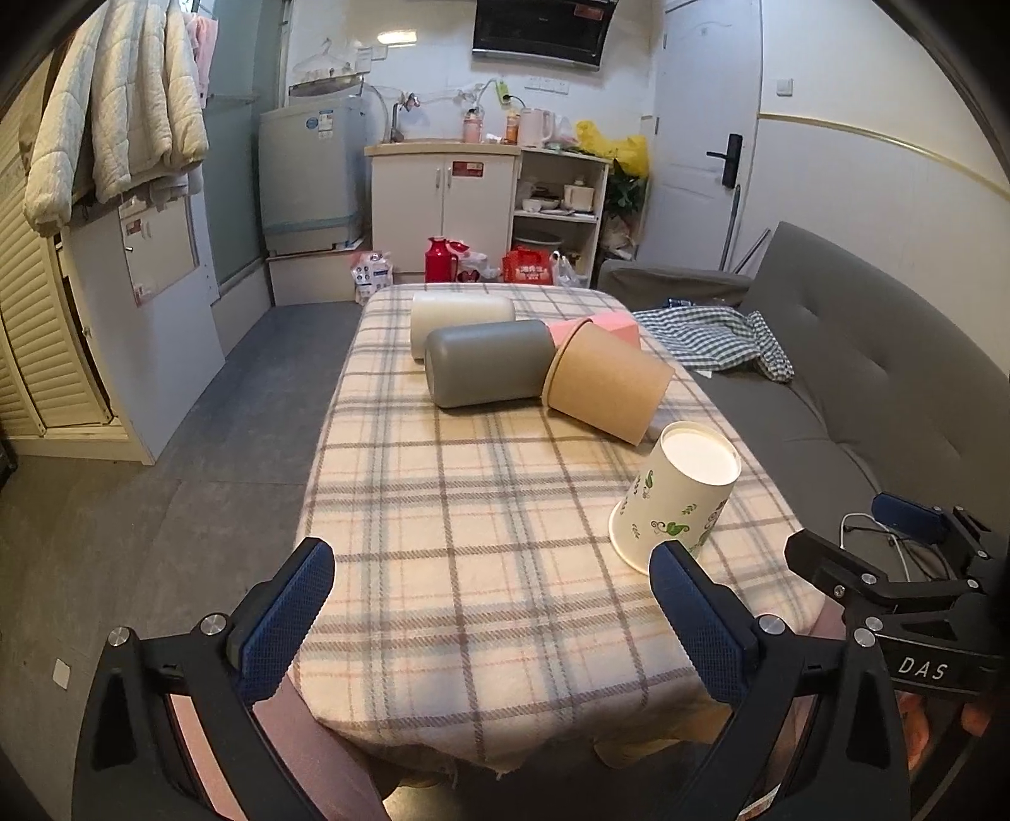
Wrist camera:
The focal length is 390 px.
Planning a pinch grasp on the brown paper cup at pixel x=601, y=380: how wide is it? 8.8 centimeters
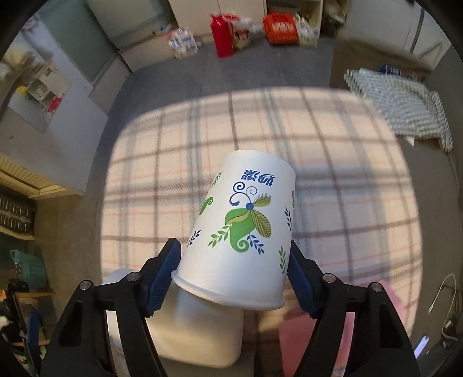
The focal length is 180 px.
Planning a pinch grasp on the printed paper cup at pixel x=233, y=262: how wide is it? 5.4 centimeters
